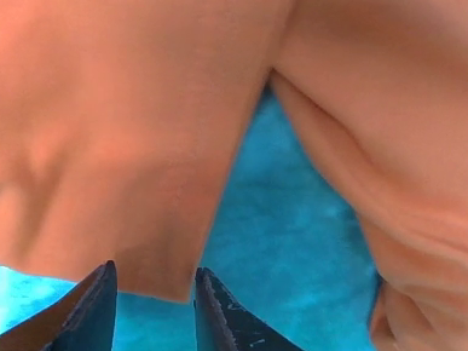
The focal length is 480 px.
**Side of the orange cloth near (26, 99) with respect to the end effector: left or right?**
left

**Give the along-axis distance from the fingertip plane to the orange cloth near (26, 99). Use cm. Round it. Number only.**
3

